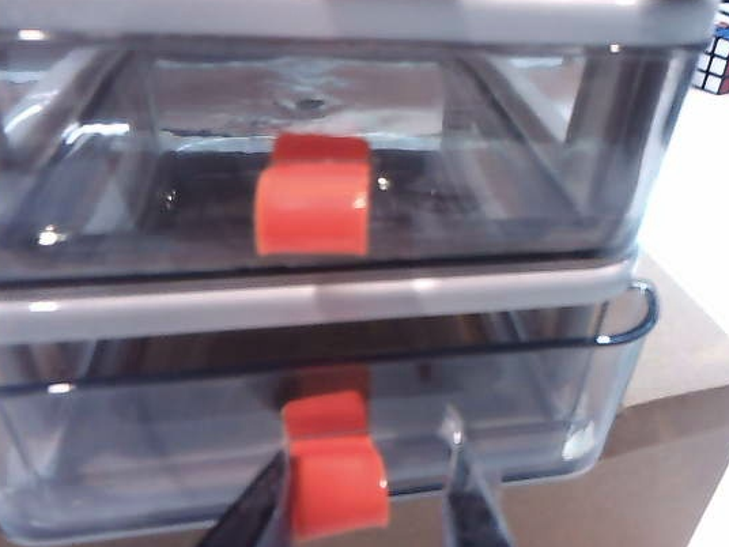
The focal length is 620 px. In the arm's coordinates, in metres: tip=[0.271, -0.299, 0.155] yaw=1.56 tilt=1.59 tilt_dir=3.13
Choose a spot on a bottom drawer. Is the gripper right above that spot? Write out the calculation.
Bottom drawer: pixel (95, 456)
Spot straight below the gripper: (369, 513)
Offset right in the image ~ -0.057 m
Offset up in the image ~ 0.022 m
Image right, in the arm's axes = (cos(yaw), sin(yaw)) = (cos(1.56), sin(1.56)) = (0.011, 1.000)
Image up, in the arm's axes = (-sin(yaw), cos(yaw)) = (-1.000, 0.011)
Move = offset right * image right + offset up * image up = -0.057 * (0.011, 1.000) + 0.022 * (-1.000, 0.011) = (-0.023, -0.057) m
New position = tip + move = (0.271, -0.299) + (-0.023, -0.057) = (0.248, -0.356) m
Distance to move = sqrt((-0.023)**2 + (-0.057)**2) = 0.061 m
Lined up (within 0.02 m)? 0.061 >= 0.02, so no
